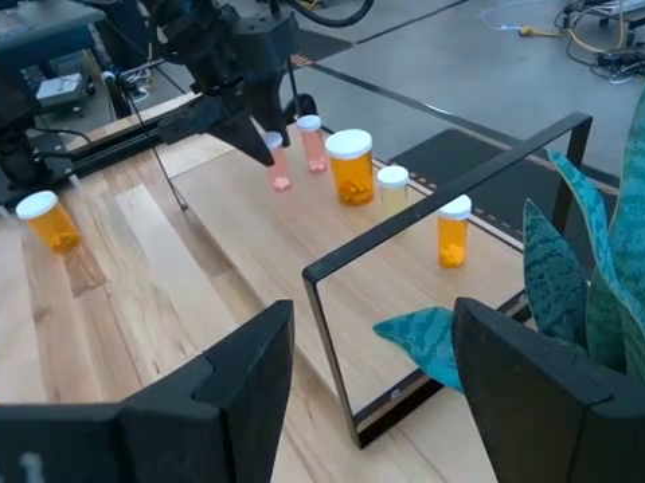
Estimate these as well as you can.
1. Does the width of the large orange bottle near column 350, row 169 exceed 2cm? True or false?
True.
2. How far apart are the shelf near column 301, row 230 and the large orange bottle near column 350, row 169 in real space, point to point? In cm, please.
7.6cm.
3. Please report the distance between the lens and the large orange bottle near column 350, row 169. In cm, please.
41.9cm.
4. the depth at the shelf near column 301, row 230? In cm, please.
43.5cm.
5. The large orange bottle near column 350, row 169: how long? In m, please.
0.076m.
